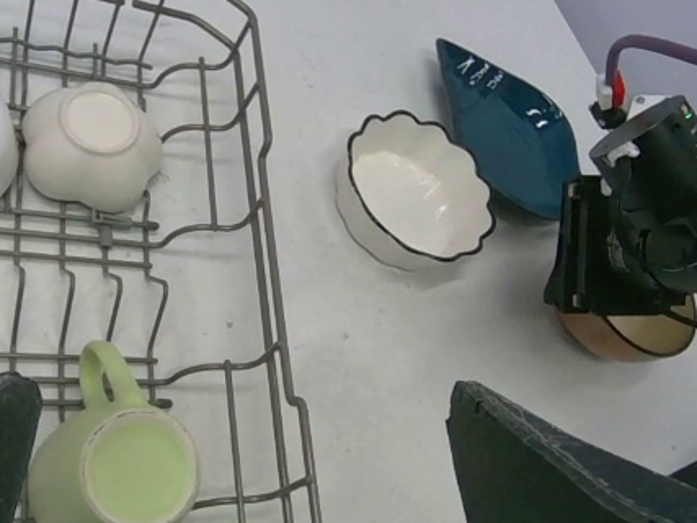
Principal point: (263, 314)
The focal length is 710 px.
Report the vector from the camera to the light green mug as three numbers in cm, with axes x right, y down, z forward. (-6.7, 7.1, 32.2)
